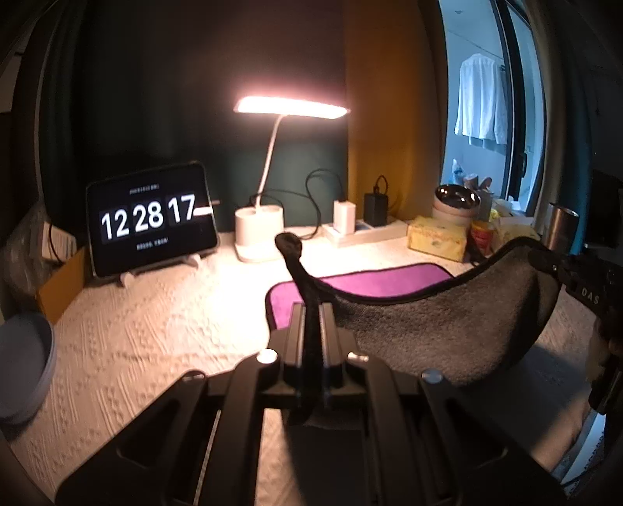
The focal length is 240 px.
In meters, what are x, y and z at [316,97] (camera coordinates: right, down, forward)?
(0.012, -0.306, 0.400)

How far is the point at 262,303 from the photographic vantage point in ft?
1.00

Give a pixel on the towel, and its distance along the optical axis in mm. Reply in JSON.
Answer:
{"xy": [428, 331], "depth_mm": 154}

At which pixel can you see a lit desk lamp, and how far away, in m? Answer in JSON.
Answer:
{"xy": [265, 230], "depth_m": 0.429}

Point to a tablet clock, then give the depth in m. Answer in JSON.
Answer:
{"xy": [152, 218], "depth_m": 0.353}

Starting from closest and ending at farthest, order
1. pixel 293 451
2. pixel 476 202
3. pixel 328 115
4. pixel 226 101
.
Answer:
pixel 293 451, pixel 328 115, pixel 226 101, pixel 476 202

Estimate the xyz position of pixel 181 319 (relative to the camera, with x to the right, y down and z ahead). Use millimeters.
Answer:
(-162, 85, 261)

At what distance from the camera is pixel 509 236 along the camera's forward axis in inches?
14.83

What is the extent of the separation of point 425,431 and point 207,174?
49.5 cm

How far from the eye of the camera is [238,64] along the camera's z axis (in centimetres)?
33.1

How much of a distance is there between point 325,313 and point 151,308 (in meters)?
0.28

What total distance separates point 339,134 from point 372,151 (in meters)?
0.09

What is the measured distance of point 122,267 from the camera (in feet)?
1.03

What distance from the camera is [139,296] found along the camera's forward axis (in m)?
0.29

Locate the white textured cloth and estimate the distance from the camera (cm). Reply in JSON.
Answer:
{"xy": [156, 331], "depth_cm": 23.4}

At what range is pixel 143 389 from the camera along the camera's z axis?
161mm

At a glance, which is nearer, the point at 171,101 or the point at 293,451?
the point at 293,451

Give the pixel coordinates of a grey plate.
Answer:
[23, 370]

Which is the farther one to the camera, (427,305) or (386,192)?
(386,192)

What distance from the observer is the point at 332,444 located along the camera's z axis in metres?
0.14

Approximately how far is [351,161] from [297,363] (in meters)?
0.50

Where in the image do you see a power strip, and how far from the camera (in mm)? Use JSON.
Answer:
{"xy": [362, 230], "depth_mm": 476}

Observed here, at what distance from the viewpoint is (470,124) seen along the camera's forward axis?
4.642 feet
